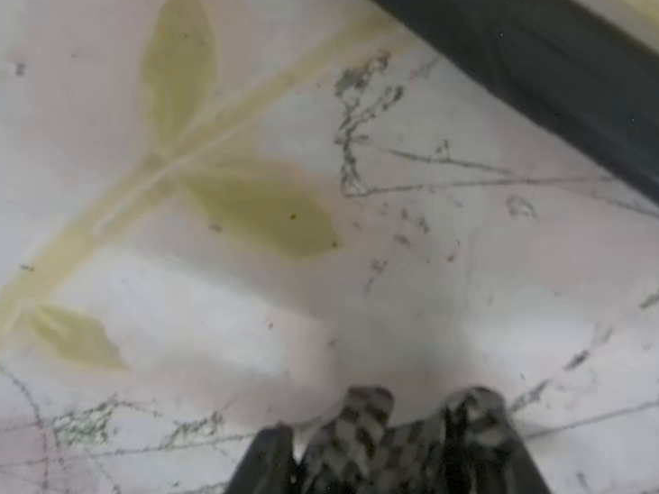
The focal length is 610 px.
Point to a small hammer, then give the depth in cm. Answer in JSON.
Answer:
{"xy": [561, 62], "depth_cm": 7.9}

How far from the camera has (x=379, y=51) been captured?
0.095 meters

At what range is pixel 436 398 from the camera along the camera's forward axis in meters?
0.125

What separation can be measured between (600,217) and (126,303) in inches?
3.55

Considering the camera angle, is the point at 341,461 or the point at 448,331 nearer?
the point at 341,461

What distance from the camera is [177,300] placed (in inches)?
4.89

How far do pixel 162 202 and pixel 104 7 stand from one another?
0.111 ft

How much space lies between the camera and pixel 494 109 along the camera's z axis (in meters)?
0.096

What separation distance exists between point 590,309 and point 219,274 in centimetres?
6.9

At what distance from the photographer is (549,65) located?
3.14 inches

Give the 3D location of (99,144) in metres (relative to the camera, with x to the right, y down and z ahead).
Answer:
(-0.041, -0.018, 0.111)

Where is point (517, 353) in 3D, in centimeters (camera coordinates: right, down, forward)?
(3.6, 1.8, 11.7)

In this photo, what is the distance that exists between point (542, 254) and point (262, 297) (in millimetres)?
52

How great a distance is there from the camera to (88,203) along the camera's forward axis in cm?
11.7

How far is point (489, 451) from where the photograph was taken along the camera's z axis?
0.090 m

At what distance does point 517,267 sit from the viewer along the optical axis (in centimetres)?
10.9

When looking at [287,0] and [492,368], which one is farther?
[492,368]

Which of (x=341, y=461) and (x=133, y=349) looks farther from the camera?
(x=133, y=349)
